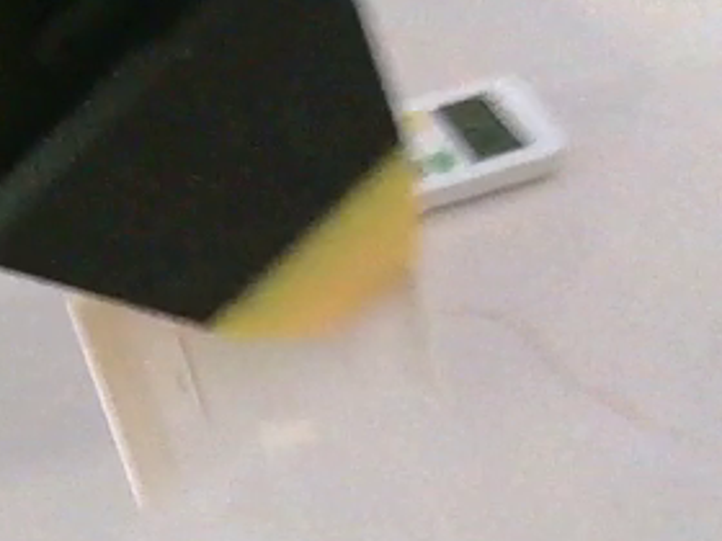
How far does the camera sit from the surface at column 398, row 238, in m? about 0.145 metres
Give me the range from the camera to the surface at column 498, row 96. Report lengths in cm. about 46.2 centimetres
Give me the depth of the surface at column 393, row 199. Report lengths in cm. about 13.9 centimetres
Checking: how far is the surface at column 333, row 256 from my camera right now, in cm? about 13.9 centimetres
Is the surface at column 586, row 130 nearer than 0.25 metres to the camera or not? no
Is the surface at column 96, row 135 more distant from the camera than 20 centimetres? no
